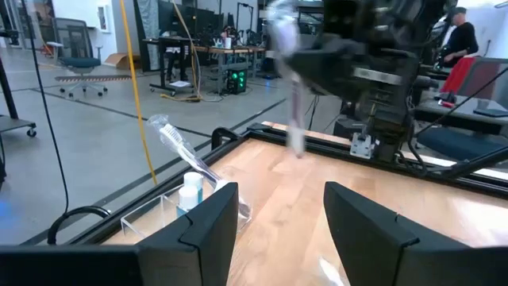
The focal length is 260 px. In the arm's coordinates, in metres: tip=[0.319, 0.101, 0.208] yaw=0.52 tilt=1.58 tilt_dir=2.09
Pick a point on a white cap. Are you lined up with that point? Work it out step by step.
White cap: at (187, 193)
Spot straight below the gripper: below the picture
Offset right in the picture ≈ -0.087 m
Offset up in the picture ≈ 0.188 m
Picture right, in the arm's axes = (cos(yaw), sin(yaw)) = (cos(0.52), sin(0.52)) = (0.868, 0.497)
Picture up, in the arm's axes = (-sin(yaw), cos(yaw)) = (-0.497, 0.868)
Move = offset right × picture right + offset up × picture up = -0.087 × (0.868, 0.497) + 0.188 × (-0.497, 0.868) = (-0.169, 0.120) m
Target = tip + move = (0.319, 0.101) + (-0.169, 0.120) = (0.150, 0.221) m
Distance to move = √((-0.169)² + 0.120²) = 0.207 m
Lined up (within 0.02 m)? 0.207 ≥ 0.02, so no
